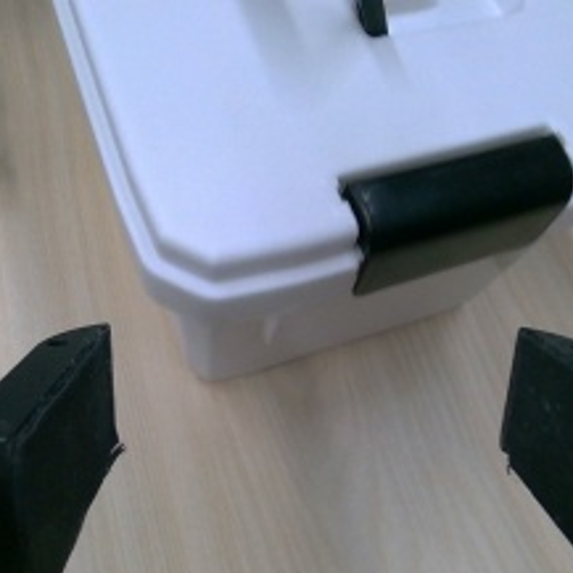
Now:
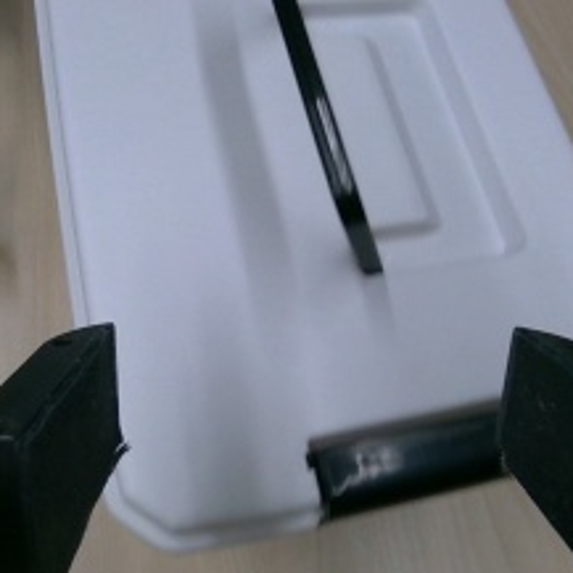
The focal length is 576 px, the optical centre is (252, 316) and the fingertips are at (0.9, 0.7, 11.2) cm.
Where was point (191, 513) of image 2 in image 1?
[230, 245]
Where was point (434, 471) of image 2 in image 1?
[465, 201]
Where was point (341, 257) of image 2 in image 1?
[346, 21]
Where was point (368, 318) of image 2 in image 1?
[379, 74]
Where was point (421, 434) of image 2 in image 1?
[446, 167]
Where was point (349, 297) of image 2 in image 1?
[358, 57]
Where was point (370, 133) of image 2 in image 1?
out of view
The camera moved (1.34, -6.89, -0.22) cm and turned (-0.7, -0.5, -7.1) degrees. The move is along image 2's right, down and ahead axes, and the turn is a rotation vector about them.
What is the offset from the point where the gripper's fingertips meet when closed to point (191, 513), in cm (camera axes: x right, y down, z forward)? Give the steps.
Same point in image 1: (230, 245)
Lens distortion: small
With the camera's turn undone = (230, 245) rotated by (0.7, 0.5, 7.1) degrees = (244, 236)
Parallax in y = 236 - 513 = -277 px
Pixels from centre = 236 - 316 = -80 px
Depth = (focal length × move down - pixels from centre × move ahead) / parallax = (576 × (-6.89) - (-80) × (-0.22)) / (-277) = (-3968.64 - 17.6) / (-277) = -3986.24 / (-277) = 14.4 cm
Right of the camera = (x - centre x) × depth / focal length = (191 - 252) × 14.4 / 576 = -1.5 cm
Down from the camera = (y - centre y) × depth / focal length = (513 - 316) × 14.4 / 576 = 4.9 cm
Offset = (right, down, depth) - fingertips = (-1.5, 4.9, 14.4) - (0.9, 0.7, 11.2) = (-2.4, 4.2, 3.2) cm
Would the fingertips close on that exact spot? no
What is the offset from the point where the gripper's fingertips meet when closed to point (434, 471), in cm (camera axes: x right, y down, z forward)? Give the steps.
Same point in image 1: (465, 201)
Lens distortion: small
With the camera's turn undone = (465, 201) rotated by (0.7, 0.5, 7.1) degrees = (484, 221)
Parallax in y = 221 - 471 = -250 px
Pixels from centre = 221 - 316 = -95 px
Depth = (focal length × move down - pixels from centre × move ahead) / parallax = (576 × (-6.89) - (-95) × (-0.22)) / (-250) = (-3968.64 - 20.9) / (-250) = -3989.54 / (-250) = 16.0 cm
Right of the camera = (x - centre x) × depth / focal length = (434 - 252) × 16.0 / 576 = 5.1 cm
Down from the camera = (y - centre y) × depth / focal length = (471 - 316) × 16.0 / 576 = 4.3 cm
Offset = (right, down, depth) - fingertips = (5.1, 4.3, 16.0) - (0.9, 0.7, 11.2) = (4.2, 3.6, 4.8) cm
Would the fingertips close on that exact spot? no
